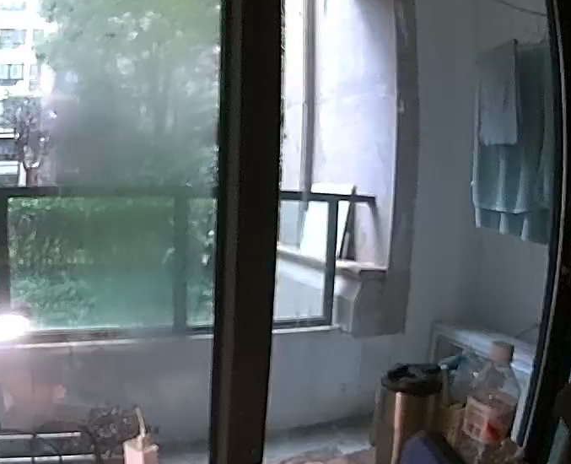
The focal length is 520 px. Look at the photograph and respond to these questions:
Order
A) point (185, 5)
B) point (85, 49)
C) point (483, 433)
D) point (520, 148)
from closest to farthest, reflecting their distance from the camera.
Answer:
point (483, 433)
point (85, 49)
point (185, 5)
point (520, 148)

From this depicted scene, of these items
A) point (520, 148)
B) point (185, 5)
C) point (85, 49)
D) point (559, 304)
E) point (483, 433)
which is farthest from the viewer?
point (520, 148)

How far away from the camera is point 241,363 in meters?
0.729

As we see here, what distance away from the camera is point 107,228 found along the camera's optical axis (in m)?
0.679

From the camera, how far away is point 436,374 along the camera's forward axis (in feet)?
2.144

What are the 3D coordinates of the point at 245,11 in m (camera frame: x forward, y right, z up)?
(0.693, -0.046, 0.316)

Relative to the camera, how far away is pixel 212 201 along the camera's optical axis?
752 mm

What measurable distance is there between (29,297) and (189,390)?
28.6cm

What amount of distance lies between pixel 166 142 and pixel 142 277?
0.644 ft

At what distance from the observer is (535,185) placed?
177.4 cm

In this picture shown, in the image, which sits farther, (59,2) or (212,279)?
(212,279)

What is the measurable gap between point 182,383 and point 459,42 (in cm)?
118.9

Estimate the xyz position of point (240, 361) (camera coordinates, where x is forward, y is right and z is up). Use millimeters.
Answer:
(728, -63, -186)

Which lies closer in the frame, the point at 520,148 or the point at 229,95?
the point at 229,95

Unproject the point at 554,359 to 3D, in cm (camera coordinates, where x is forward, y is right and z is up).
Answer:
(111.6, 66.9, -28.4)

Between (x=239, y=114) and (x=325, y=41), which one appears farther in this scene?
(x=325, y=41)

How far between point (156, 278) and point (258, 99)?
0.294 metres

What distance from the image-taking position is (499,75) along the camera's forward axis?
1.669 metres

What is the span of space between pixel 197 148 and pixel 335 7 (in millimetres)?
650

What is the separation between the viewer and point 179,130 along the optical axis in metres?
0.717

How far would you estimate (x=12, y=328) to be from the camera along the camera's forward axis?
0.400 m

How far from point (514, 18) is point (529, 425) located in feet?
3.734

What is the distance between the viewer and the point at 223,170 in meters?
0.734
